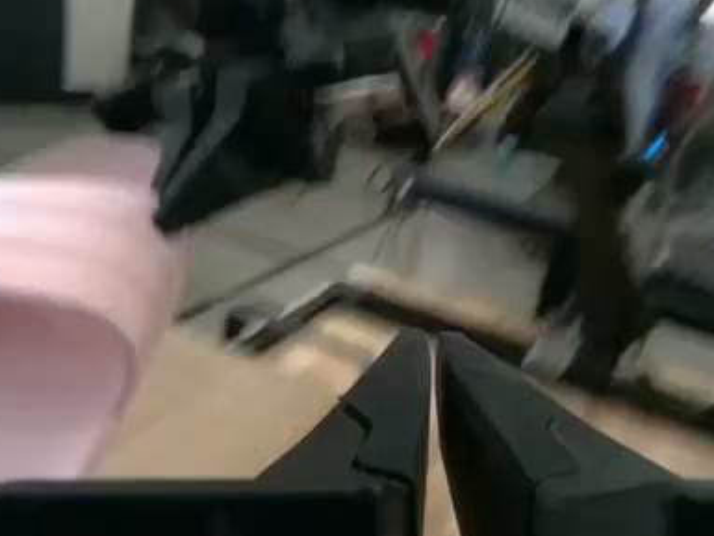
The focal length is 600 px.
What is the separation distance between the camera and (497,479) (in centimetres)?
6.7

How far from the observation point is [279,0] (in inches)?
9.68

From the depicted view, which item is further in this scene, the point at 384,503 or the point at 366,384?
the point at 366,384

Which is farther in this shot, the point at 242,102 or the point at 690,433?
the point at 690,433

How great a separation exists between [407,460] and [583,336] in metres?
0.768

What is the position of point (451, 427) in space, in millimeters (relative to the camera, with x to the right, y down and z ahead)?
(14, 23, 88)

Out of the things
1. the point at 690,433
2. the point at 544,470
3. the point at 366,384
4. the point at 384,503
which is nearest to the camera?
the point at 384,503

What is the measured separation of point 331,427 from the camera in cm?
6.9

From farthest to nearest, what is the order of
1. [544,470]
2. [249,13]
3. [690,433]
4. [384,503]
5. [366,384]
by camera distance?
[690,433] → [249,13] → [366,384] → [544,470] → [384,503]

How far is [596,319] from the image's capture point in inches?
28.64

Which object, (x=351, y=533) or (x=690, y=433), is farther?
(x=690, y=433)

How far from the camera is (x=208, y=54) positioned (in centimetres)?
24.8

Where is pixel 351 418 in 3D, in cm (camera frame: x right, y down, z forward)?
(-0.1, 1.8, 7.2)

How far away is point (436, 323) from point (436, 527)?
0.382m

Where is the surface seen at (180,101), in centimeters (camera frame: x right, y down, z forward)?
(-7.2, -6.8, 24.6)

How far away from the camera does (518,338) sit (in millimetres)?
833

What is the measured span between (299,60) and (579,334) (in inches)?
26.39

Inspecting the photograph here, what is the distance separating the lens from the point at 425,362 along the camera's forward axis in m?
0.090

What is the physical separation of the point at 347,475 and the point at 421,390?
0.93 inches

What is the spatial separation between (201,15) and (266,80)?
35 millimetres

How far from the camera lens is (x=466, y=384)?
0.270 ft

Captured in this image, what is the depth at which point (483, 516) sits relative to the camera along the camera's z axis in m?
0.074

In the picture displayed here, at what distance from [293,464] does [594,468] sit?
1.19 inches
